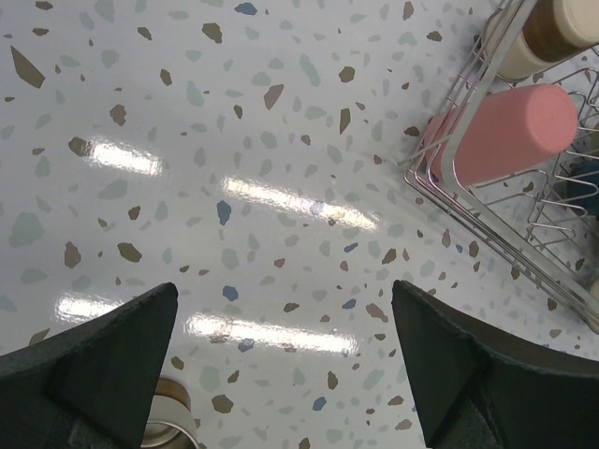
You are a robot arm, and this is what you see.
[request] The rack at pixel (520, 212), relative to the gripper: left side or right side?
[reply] right
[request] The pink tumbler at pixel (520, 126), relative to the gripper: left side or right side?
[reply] right
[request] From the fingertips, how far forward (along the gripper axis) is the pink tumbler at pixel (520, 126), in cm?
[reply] 15.0cm
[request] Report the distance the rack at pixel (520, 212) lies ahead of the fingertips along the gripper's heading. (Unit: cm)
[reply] 22.2cm
